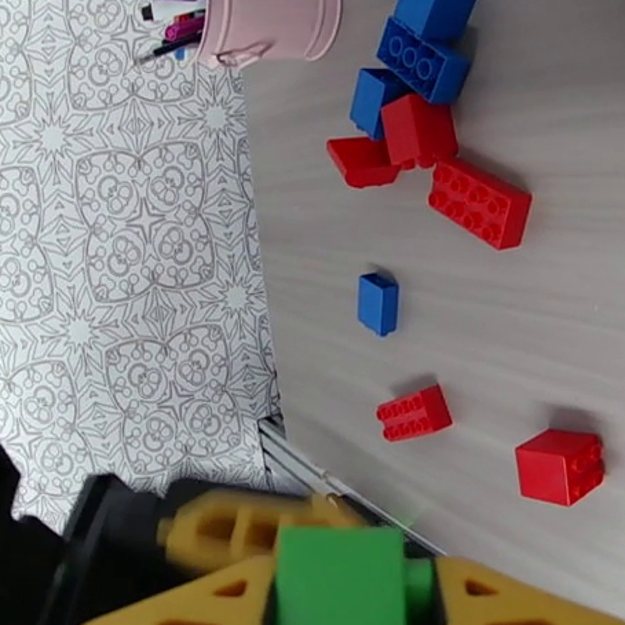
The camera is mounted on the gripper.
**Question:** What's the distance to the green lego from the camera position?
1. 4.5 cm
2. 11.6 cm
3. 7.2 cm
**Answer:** 3. 7.2 cm

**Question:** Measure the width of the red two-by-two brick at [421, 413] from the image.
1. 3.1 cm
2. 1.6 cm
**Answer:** 1. 3.1 cm

